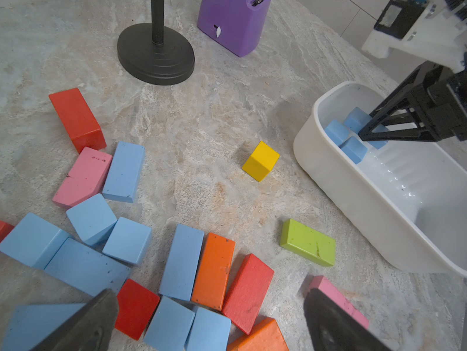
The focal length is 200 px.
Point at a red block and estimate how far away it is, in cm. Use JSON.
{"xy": [77, 118], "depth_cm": 19.4}
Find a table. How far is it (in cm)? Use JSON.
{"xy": [212, 89], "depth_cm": 29.7}
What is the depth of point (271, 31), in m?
0.410
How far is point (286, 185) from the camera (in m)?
0.258
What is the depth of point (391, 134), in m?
0.264
